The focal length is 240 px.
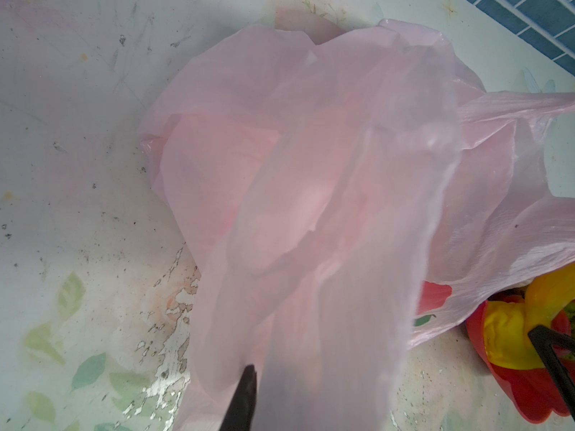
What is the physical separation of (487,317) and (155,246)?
343 millimetres

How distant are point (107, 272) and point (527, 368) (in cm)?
40.4

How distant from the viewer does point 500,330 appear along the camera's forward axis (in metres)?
0.264

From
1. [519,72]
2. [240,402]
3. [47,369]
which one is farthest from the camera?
[519,72]

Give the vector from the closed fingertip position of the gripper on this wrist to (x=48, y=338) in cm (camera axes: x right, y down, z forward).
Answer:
(-16.3, 2.3, 6.5)

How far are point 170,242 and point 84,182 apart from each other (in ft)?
0.250

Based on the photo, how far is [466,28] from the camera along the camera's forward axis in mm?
426

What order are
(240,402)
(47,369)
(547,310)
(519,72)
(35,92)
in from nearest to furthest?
(240,402)
(47,369)
(35,92)
(547,310)
(519,72)

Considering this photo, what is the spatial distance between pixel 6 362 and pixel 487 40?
69.5cm

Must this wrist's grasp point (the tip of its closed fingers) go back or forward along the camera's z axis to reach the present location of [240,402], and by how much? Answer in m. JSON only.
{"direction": "back", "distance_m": 0.022}

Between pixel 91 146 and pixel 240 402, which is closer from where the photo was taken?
pixel 240 402

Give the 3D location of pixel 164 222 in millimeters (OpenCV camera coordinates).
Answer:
(-105, 6, 198)

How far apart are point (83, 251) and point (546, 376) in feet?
1.394

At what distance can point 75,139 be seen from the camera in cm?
18.1

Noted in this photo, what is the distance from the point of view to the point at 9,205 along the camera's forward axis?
15.8cm

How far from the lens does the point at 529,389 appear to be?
0.253m

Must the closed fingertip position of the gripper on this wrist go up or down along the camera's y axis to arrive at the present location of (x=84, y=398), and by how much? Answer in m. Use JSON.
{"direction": "down", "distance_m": 0.067}

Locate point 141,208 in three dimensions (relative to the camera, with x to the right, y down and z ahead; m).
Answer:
(-0.122, -0.005, 0.192)

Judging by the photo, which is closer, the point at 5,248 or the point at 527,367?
the point at 5,248

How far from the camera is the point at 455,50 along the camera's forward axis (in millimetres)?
407

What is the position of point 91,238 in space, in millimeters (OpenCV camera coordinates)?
(-152, 16, 175)

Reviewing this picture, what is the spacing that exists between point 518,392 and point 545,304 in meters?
0.090

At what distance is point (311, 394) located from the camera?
75 mm

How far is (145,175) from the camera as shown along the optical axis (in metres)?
0.198

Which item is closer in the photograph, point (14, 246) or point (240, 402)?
point (240, 402)

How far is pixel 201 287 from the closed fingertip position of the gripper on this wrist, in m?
0.119

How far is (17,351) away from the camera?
14.6 cm
